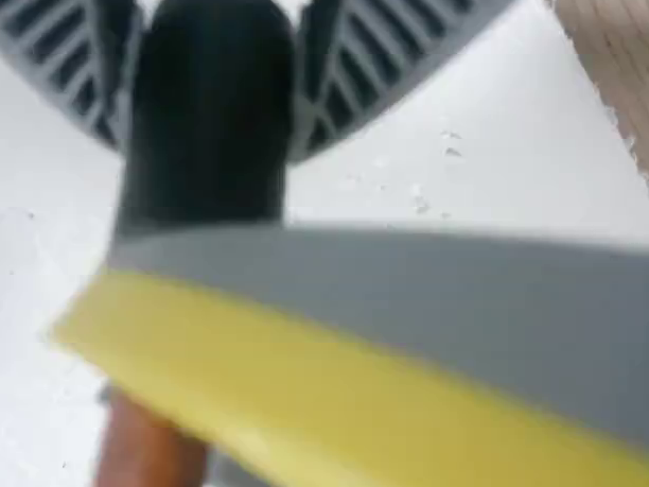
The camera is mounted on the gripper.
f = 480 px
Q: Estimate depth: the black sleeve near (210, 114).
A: I'd say 10.0 centimetres.
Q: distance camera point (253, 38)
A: 10.6 centimetres, roughly.
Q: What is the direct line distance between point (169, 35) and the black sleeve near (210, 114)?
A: Around 2.1 centimetres.
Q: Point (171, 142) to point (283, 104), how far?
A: Roughly 2.7 centimetres in a straight line.
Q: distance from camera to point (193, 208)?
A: Approximately 9.5 centimetres.
